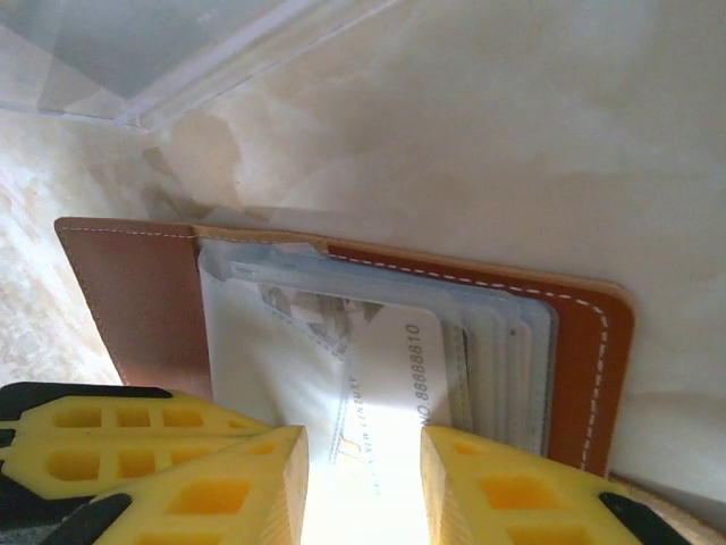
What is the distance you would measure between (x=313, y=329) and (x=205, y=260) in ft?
0.110

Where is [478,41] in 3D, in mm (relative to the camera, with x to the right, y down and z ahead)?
(16, -34, 63)

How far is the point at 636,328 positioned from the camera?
0.070 metres

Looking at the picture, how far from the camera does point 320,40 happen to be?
0.077 m

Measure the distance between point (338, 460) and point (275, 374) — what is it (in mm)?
27

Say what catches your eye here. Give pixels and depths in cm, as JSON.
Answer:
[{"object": "white rectangular credit card", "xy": [386, 365], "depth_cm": 9.0}]

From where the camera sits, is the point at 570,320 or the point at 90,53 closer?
the point at 570,320

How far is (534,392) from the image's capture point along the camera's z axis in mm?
78

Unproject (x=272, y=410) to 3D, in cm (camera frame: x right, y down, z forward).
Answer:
(-2.4, 3.5, 11.7)

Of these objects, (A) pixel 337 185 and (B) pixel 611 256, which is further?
(A) pixel 337 185

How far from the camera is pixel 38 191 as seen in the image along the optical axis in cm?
17.6

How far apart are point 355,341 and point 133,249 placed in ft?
0.236

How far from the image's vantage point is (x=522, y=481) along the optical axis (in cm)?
7.0

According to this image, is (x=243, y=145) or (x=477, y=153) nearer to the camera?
(x=477, y=153)

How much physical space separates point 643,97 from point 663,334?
0.035m

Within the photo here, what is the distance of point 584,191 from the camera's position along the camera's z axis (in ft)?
0.212

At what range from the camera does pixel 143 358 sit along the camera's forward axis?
0.146 metres

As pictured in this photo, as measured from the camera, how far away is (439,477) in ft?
0.245
